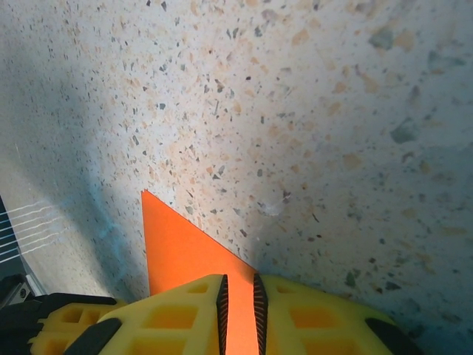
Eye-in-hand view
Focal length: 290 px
Given the gripper's current pointing direction, how far ahead of the fingertips is the orange sheet located at [182, 254], in centimeters? A rough figure will do. Number only.
3
left shift needed to align gripper with the orange sheet located at [182, 254]? True or false?
True.
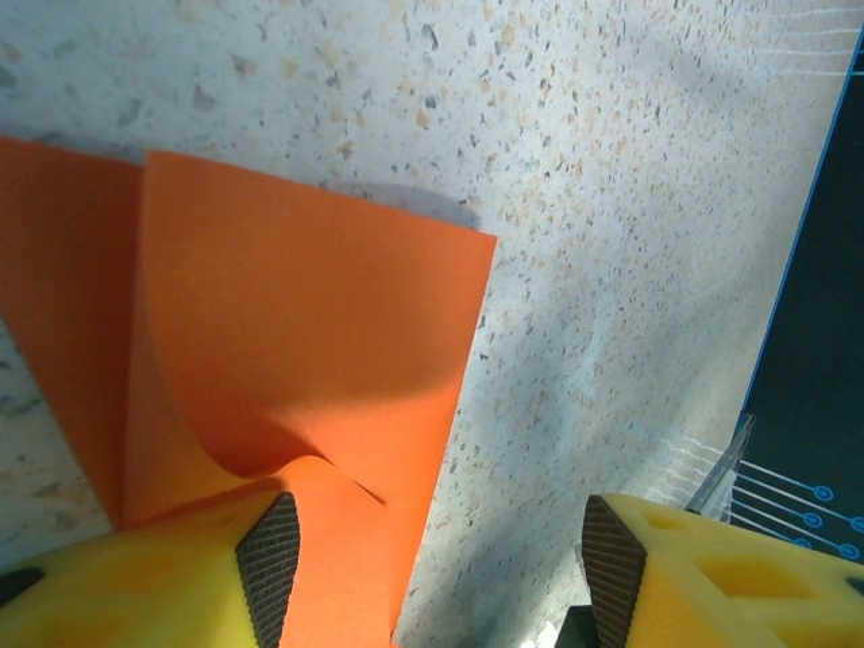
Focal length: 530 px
left shift needed to align gripper with the orange sheet located at [299, 323]? True or false?
True.
